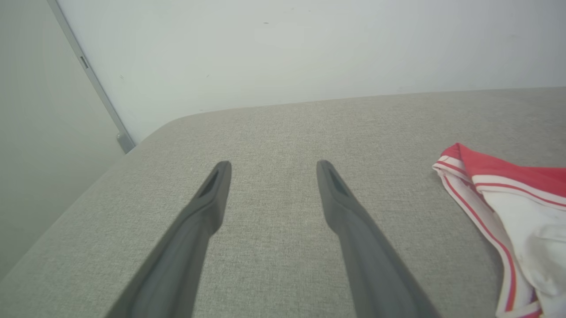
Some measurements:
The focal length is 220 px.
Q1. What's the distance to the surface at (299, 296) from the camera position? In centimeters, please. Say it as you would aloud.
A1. Seventeen centimetres.

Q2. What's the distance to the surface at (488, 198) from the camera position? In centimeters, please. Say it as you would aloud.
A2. Eighteen centimetres.

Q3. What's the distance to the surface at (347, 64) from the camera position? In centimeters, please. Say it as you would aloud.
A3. Sixty-two centimetres.

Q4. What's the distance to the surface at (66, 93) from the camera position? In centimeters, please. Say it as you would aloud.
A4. Sixty-two centimetres.

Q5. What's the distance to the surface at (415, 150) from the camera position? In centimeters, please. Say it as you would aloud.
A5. Twenty-eight centimetres.

